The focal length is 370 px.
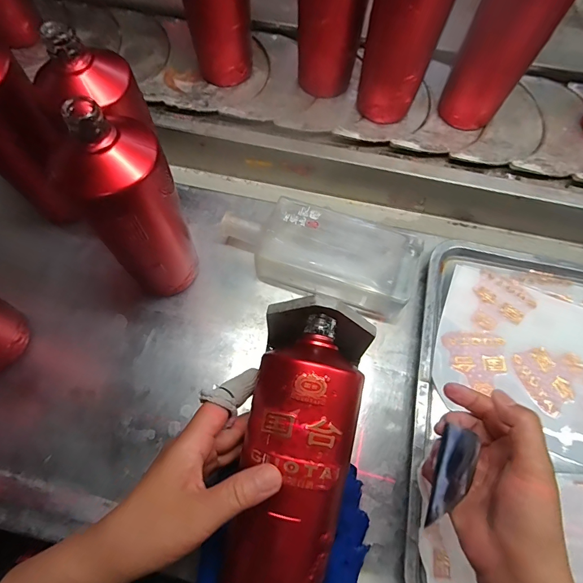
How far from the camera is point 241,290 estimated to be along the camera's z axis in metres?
0.442

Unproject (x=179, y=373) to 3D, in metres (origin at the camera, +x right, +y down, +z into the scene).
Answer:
(-0.122, 0.089, 0.389)

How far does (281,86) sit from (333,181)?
16.0 centimetres

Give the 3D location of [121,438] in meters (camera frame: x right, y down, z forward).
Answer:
(-0.172, 0.149, 0.357)

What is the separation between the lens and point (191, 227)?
472 millimetres

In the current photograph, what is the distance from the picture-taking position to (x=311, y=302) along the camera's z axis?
0.958 ft

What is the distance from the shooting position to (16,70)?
1.078 feet

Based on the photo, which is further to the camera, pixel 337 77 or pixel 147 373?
pixel 337 77

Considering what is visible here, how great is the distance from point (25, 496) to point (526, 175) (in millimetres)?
668

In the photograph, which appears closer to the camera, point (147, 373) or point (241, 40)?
point (147, 373)

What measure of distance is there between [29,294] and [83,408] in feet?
0.574

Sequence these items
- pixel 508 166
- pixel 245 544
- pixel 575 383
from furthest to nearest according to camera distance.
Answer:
pixel 508 166 → pixel 575 383 → pixel 245 544

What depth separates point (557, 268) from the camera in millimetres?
447

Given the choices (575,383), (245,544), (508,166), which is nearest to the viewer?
(245,544)

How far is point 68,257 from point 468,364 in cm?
49.2

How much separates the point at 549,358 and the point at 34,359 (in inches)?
22.13

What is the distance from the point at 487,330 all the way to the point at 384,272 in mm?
137

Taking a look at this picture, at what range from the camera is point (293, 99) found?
21.02 inches

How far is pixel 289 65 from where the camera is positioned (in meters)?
0.558

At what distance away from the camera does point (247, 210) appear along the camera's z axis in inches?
19.28

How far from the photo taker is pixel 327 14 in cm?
44.7

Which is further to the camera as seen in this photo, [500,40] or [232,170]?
[232,170]

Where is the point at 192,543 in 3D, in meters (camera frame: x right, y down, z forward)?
(-0.059, 0.150, 0.207)
